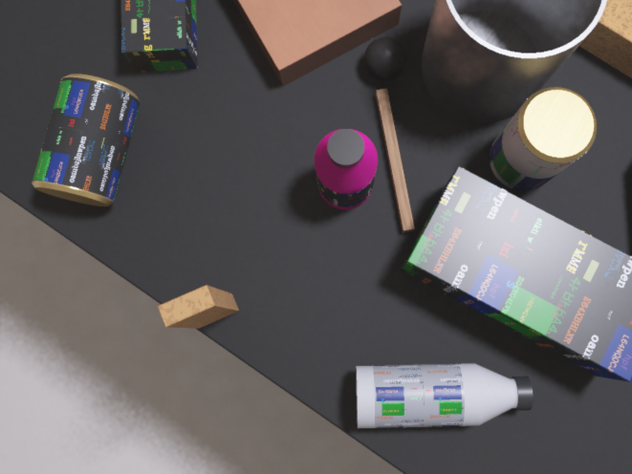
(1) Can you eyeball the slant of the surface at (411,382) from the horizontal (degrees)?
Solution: 29 degrees
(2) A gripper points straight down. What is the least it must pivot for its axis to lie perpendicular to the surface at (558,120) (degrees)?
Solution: 0 degrees
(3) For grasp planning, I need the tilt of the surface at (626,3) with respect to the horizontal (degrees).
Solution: 0 degrees
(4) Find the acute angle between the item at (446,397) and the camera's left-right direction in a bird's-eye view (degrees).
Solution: 1 degree
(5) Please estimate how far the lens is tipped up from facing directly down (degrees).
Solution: 8 degrees
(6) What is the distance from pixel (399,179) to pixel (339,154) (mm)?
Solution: 132 millimeters
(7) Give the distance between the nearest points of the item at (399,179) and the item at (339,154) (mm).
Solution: 18 millimeters
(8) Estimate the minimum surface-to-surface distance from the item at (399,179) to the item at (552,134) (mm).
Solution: 88 millimeters
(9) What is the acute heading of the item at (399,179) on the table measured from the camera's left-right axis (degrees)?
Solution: 80 degrees
